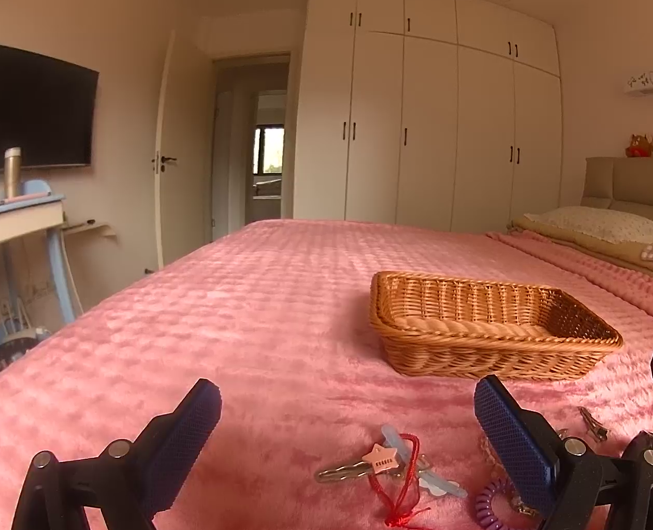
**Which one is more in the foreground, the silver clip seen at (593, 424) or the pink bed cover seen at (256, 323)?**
silver clip

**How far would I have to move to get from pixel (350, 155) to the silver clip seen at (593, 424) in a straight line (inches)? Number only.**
83.1

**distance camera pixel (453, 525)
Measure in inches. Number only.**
5.0

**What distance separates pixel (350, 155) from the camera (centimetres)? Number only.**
209.6

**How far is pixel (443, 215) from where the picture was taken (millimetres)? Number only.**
2166

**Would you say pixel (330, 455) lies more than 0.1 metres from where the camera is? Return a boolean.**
True

